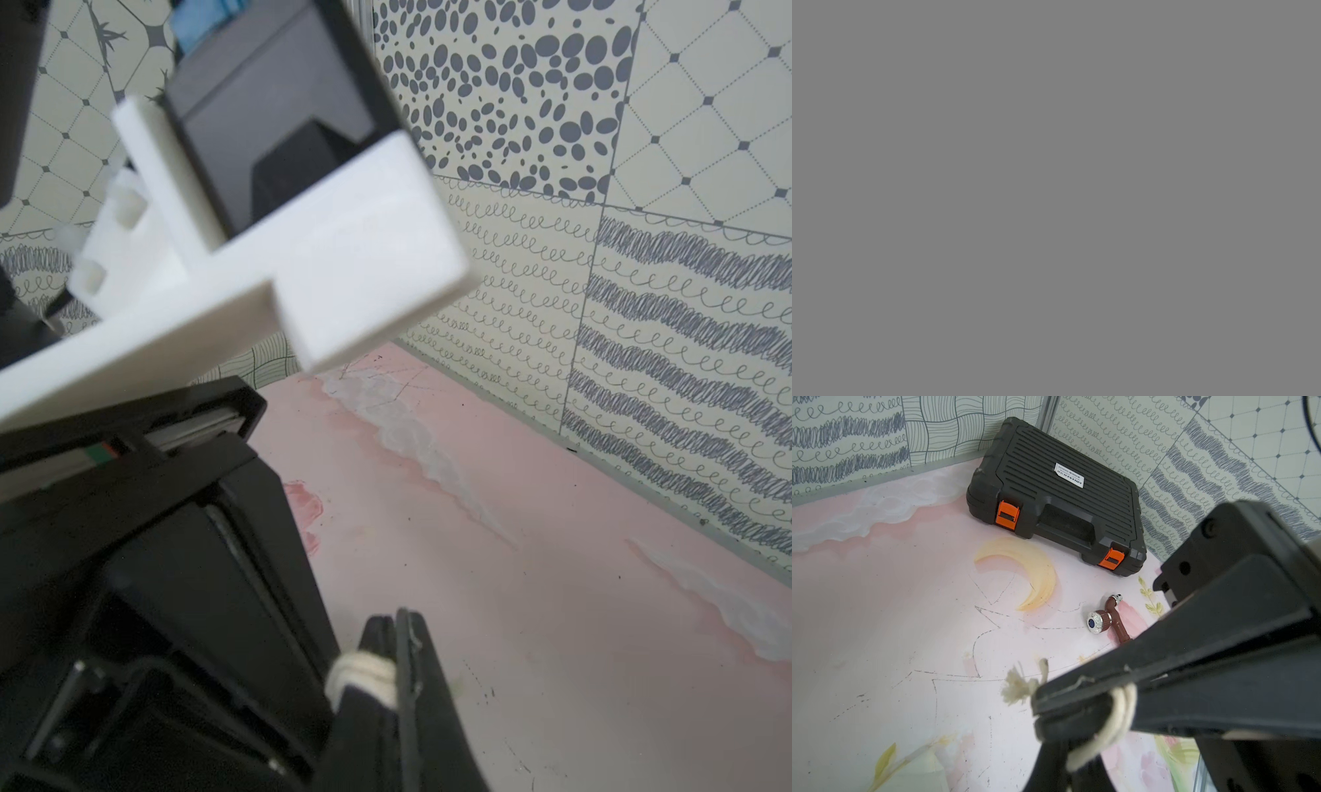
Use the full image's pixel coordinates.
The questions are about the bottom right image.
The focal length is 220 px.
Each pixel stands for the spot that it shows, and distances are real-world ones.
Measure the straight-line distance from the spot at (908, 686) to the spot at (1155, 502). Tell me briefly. It comes to 0.658 m.
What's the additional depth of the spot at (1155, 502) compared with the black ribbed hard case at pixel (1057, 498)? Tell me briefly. 0.170 m, approximately.
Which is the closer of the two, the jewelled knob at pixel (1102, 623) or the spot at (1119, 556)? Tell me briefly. The jewelled knob at pixel (1102, 623) is closer.
